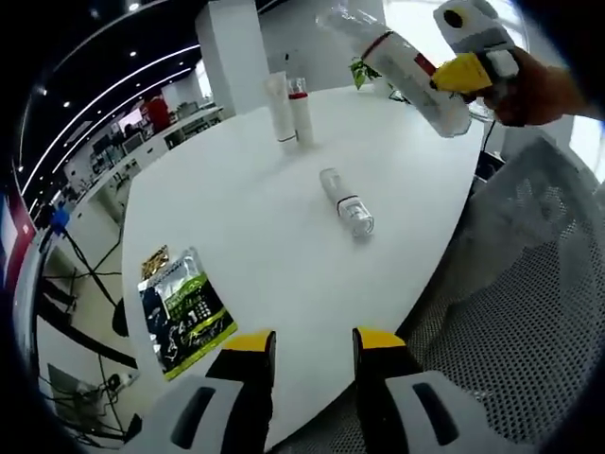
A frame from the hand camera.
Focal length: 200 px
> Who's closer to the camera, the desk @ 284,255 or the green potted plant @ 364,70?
Closer: the desk
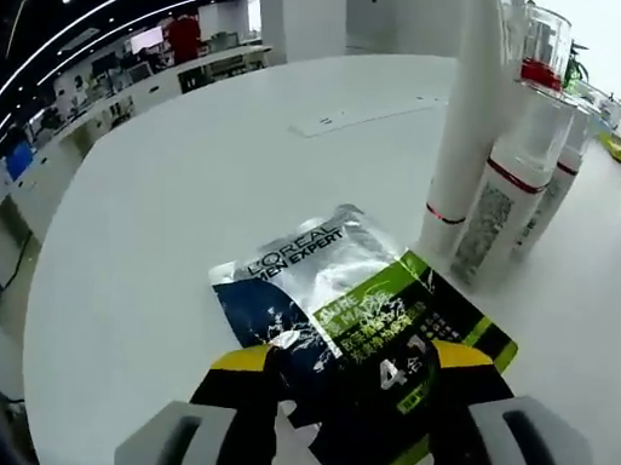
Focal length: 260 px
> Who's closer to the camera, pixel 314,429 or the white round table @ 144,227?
Closer: pixel 314,429
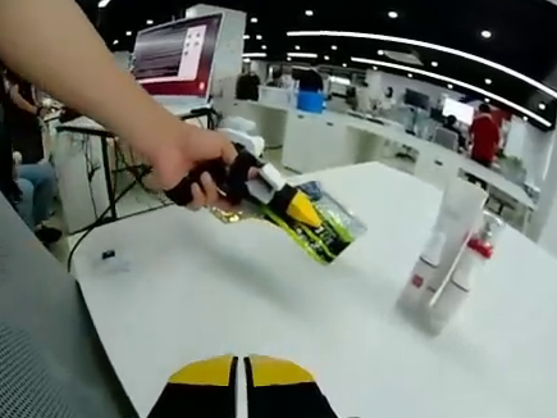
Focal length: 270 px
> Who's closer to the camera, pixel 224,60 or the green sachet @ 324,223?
Closer: the green sachet @ 324,223
